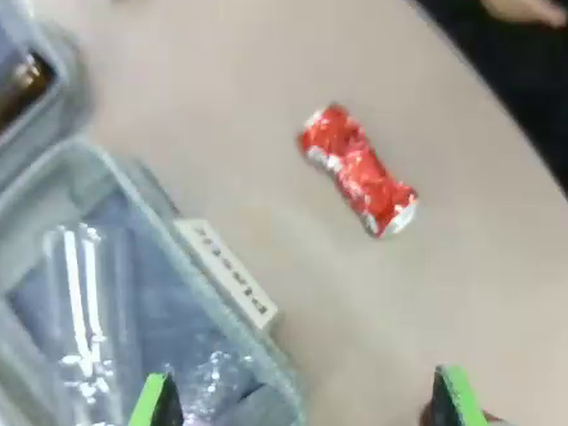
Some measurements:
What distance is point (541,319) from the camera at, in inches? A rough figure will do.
17 in
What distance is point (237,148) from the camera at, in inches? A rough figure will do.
18 in
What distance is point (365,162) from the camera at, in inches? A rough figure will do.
16 in
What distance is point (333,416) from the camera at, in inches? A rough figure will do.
16 in
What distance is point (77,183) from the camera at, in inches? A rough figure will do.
15 in
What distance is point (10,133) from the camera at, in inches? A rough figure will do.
14 in
